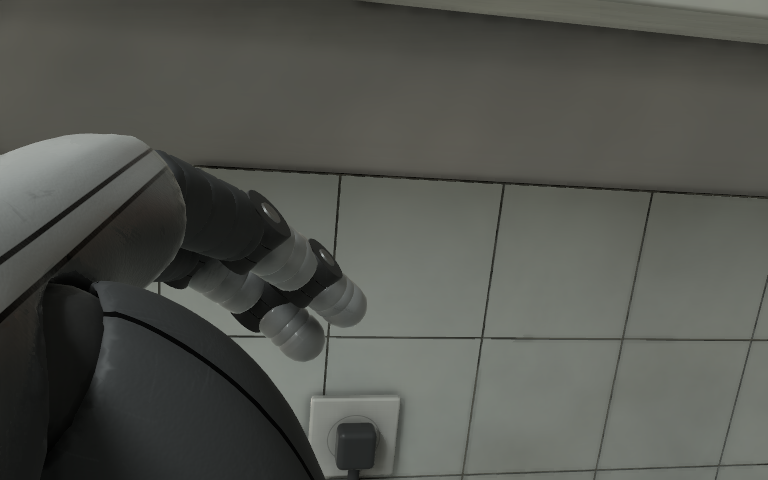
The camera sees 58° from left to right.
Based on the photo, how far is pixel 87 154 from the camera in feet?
0.355

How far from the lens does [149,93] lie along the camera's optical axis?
54.2cm

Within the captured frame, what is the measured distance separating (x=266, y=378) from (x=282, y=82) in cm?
49.1

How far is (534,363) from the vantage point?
673 mm

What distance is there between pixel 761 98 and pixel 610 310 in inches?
9.49

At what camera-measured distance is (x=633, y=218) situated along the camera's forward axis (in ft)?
2.122

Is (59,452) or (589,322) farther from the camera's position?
(589,322)

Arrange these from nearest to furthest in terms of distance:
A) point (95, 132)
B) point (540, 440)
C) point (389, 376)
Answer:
point (95, 132), point (389, 376), point (540, 440)

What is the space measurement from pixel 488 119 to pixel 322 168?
150mm

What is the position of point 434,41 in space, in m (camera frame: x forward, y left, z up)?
(0.571, -0.042, 0.165)

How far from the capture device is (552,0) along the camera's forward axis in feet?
1.215

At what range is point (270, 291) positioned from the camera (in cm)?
19.8

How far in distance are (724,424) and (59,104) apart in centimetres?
71.6

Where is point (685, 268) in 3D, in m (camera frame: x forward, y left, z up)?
(0.673, -0.294, -0.028)

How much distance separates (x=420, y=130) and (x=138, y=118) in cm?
23.0

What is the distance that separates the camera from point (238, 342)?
610mm

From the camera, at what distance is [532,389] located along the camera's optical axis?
2.234 ft

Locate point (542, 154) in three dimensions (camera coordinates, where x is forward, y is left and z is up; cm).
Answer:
(61.8, -14.2, 7.7)

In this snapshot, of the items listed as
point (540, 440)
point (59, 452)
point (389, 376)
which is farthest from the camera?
point (540, 440)

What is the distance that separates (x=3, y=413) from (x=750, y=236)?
0.728 meters

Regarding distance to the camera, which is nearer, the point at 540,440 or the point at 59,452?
the point at 59,452

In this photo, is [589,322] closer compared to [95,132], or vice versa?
[95,132]

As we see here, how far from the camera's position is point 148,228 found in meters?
0.109
